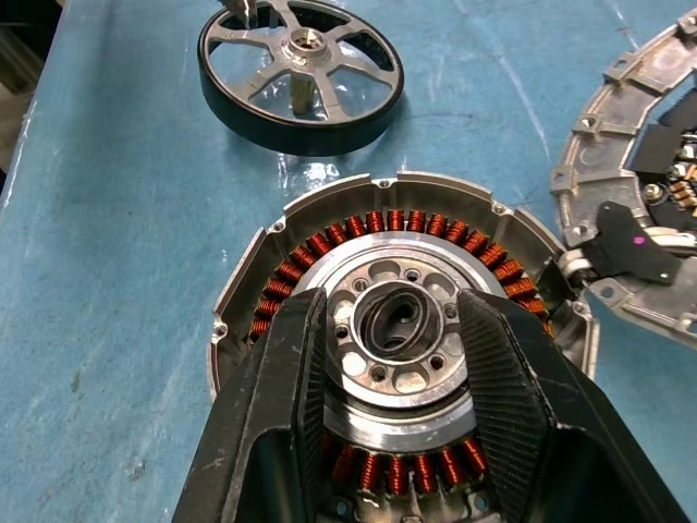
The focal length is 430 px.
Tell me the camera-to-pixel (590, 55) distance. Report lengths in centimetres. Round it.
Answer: 19 centimetres
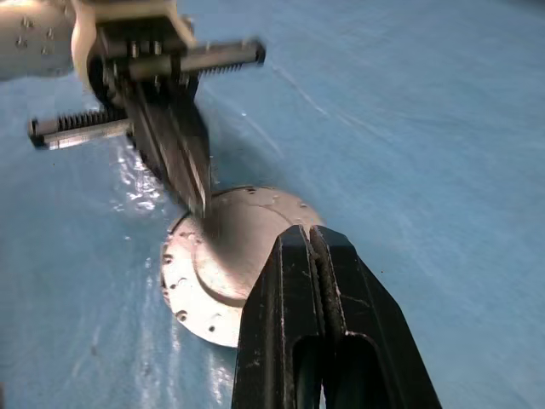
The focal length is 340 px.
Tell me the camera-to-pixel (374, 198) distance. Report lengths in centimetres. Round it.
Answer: 24 centimetres
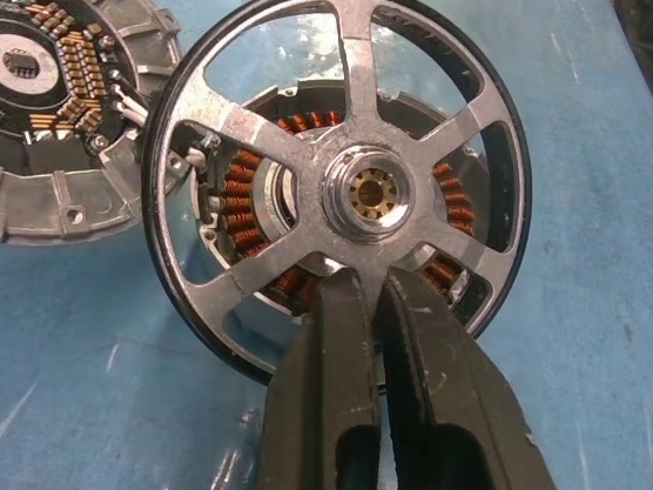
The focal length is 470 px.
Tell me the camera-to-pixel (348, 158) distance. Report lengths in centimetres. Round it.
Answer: 9 centimetres
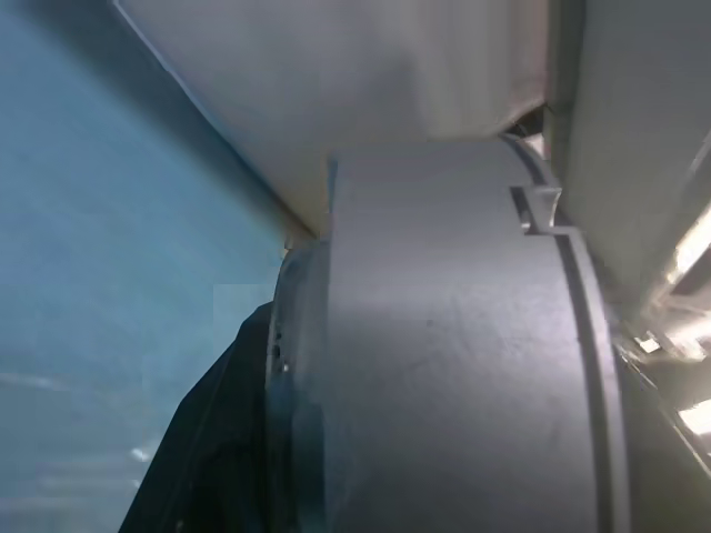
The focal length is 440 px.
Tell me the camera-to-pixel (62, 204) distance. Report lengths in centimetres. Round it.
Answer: 21 centimetres
